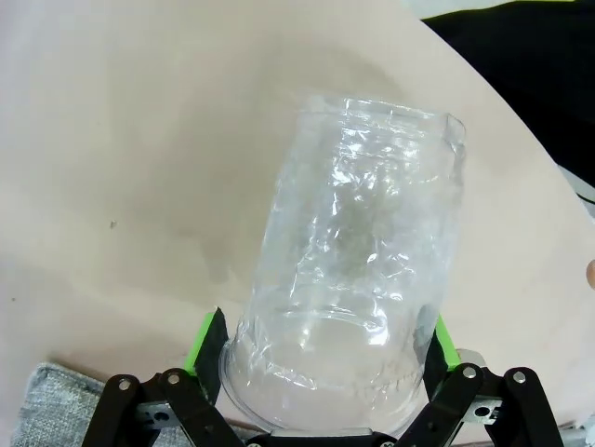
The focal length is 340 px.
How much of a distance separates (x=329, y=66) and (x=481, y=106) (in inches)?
3.08

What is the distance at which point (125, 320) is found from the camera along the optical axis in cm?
16.2

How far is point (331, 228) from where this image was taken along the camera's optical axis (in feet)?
0.416

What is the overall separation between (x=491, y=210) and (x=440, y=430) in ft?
0.447

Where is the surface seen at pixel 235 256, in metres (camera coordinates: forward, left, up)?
(0.155, 0.030, -0.013)

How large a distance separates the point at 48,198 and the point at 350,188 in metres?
0.136

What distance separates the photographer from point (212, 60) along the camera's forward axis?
0.379 feet

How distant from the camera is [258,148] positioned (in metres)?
0.134

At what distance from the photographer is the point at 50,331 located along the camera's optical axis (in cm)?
15.9

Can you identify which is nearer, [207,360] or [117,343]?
[207,360]

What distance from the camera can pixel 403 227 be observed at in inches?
4.78

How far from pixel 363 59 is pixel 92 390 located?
23.6 cm

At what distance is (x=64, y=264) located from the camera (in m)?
0.142

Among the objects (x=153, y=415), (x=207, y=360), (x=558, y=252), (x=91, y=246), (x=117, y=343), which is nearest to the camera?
(x=153, y=415)

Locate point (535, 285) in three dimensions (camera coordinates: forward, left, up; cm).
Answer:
(20.6, -17.5, -4.3)

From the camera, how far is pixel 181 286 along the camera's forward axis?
15.8cm

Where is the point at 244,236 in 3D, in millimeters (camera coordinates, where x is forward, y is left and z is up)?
(151, 25, -4)

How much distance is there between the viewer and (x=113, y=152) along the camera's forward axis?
12.4 centimetres

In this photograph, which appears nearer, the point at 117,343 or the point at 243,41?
the point at 243,41

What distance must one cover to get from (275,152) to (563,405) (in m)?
0.608

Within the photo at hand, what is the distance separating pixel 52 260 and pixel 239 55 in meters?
0.135

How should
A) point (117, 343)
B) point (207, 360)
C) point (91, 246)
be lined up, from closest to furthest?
1. point (207, 360)
2. point (91, 246)
3. point (117, 343)
